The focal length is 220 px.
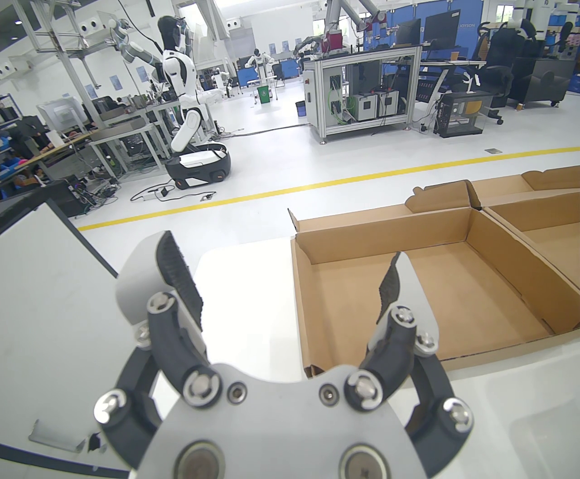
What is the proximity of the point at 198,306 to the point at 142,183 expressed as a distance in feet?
11.53

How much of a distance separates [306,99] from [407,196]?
6.972 feet

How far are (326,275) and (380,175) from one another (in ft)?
6.38

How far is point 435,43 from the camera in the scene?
2.14 metres

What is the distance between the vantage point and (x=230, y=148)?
131.92 inches

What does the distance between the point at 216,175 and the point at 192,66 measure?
3.432ft

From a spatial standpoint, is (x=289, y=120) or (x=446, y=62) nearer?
(x=446, y=62)

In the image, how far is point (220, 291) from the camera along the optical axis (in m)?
0.41

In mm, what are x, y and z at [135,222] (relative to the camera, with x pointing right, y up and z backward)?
(-1487, 200, -2148)

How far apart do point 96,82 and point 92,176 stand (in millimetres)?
1583

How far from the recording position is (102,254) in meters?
1.85

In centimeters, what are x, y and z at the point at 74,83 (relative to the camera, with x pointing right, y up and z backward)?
(-292.8, 222.7, -274.5)

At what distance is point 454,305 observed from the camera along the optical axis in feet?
0.97

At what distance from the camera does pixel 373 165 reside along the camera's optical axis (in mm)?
2160

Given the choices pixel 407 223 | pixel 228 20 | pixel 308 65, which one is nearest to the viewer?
pixel 407 223

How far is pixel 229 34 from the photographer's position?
5070 millimetres

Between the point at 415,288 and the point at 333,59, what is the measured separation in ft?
9.90

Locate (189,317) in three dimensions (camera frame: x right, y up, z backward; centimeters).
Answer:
(-3.7, -3.0, -8.5)

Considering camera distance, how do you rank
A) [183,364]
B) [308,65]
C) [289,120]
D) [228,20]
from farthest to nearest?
[228,20]
[289,120]
[308,65]
[183,364]

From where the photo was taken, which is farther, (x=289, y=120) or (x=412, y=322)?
(x=289, y=120)

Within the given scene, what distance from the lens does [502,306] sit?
279 mm

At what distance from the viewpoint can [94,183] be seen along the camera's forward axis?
3.25 m

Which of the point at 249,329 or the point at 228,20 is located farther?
the point at 228,20
